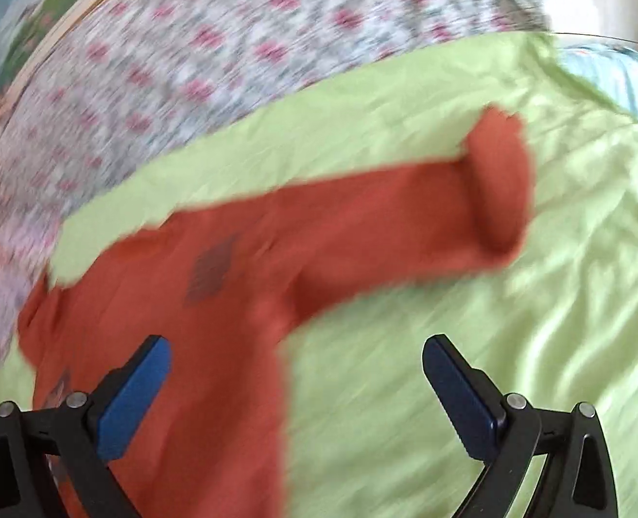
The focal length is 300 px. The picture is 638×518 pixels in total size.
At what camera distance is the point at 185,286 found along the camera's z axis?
32.4 centimetres

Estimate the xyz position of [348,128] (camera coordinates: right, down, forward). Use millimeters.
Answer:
(43, -178, 383)

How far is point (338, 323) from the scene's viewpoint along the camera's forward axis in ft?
0.782

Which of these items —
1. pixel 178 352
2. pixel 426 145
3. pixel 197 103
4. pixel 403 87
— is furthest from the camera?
pixel 197 103

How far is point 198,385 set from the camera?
0.234 metres

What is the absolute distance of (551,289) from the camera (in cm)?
19.4

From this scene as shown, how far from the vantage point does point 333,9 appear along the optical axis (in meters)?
0.348

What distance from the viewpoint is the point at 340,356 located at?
0.225 metres

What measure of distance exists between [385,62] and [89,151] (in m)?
0.594

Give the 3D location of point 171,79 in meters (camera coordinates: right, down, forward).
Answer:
(-0.245, -0.307, 0.397)

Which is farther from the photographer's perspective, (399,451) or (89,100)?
(89,100)

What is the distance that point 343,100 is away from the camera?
409 millimetres

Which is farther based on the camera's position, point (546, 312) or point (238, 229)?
point (238, 229)

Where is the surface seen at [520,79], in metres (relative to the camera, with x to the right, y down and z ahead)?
(0.307, -0.260, 0.309)

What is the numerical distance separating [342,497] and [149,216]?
506 millimetres

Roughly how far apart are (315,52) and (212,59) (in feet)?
0.555

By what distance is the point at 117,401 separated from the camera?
0.063 meters

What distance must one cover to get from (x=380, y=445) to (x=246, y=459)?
0.097 meters

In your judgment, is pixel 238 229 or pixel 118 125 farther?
pixel 118 125

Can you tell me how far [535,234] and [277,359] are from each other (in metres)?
0.251

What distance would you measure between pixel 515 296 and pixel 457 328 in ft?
0.190

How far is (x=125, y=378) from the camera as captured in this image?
0.237 feet

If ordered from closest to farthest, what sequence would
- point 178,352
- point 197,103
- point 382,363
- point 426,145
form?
point 382,363 < point 178,352 < point 426,145 < point 197,103
